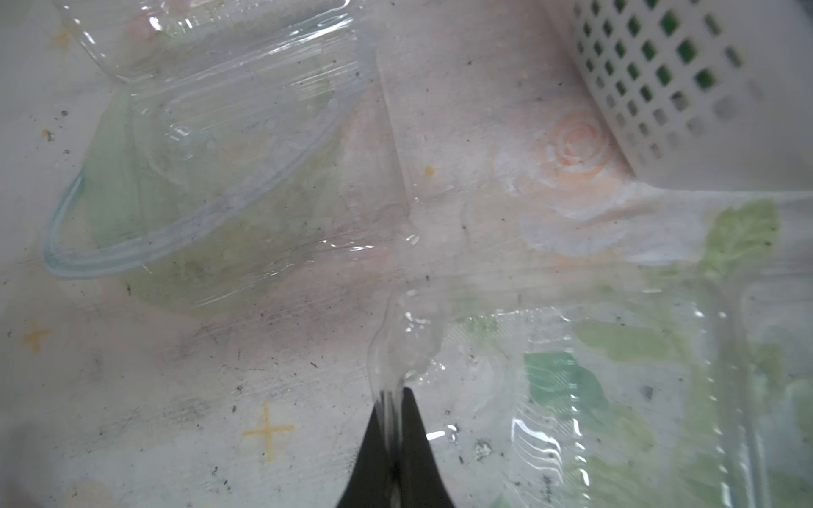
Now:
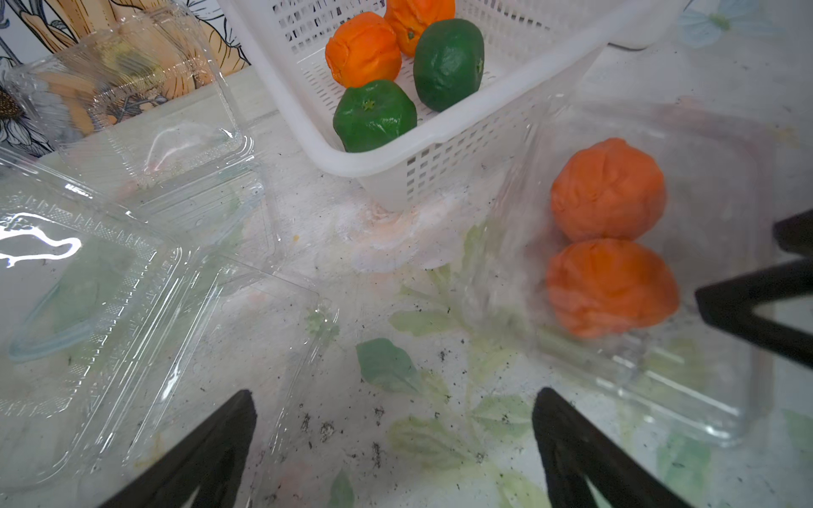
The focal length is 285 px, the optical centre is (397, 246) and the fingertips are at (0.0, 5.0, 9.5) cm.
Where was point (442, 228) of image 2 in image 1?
[674, 202]
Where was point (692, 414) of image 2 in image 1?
out of view
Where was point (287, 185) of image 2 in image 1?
[410, 71]
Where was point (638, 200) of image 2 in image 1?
out of view
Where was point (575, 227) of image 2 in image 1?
out of view
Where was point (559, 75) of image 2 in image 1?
out of view
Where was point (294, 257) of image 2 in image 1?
[428, 203]
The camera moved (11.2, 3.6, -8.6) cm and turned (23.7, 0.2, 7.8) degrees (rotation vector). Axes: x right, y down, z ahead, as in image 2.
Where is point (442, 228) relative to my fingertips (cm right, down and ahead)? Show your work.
Same point in image 1: (674, 202)
Lens distortion: small
Corrected for the turn = (674, 202) rotated by (-23.7, -0.2, -7.8) degrees = (670, 284)
Parallax in x = 670 − 442 = 228 px
Pixels from centre = 670 − 397 = 273 px
Depth = (focal length × move right − pixels from centre × move ahead) / parallax = (285 × 11.2 − 273 × (-8.6)) / 228 = (3192 − (-2347.8)) / 228 = 5539.8 / 228 = 24.3 cm
Right of the camera = (x − centre x) × depth / focal length = (442 − 397) × 24.3 / 285 = 3.8 cm
Down from the camera = (y − centre y) × depth / focal length = (228 − 246) × 24.3 / 285 = -1.5 cm
Offset = (right, down, depth) − fingertips = (3.8, -1.5, 24.3) − (0.0, 5.0, 9.5) = (3.8, -6.5, 14.8) cm
Between the fingers? no
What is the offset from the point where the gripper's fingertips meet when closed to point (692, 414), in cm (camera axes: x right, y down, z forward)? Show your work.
Same point in image 1: out of view, so can't triangulate
Depth ≈ 16.1 cm
Right of the camera ≈ 16.7 cm
Down from the camera ≈ 8.9 cm
Offset = (right, down, depth) − fingertips = (16.7, 8.9, 16.1) − (0.0, 5.0, 9.5) = (16.7, 3.9, 6.6) cm
Between the fingers? no
